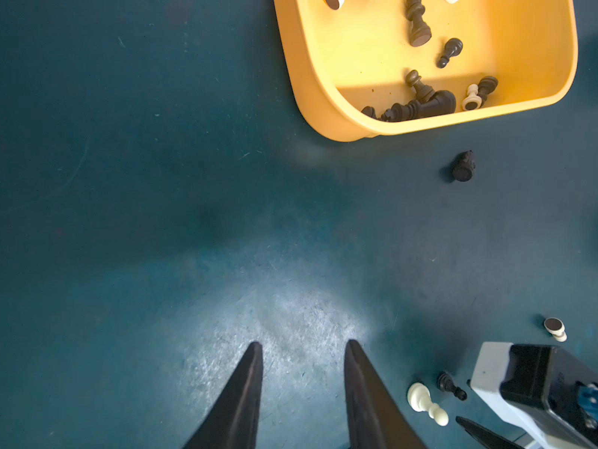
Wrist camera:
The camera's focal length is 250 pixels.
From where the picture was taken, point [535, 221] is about 28.1 cm away.
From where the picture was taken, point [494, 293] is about 26.1 cm away.
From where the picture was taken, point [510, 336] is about 26.9 cm away.
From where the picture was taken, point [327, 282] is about 20.1 cm away.
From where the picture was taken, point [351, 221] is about 20.7 cm away.
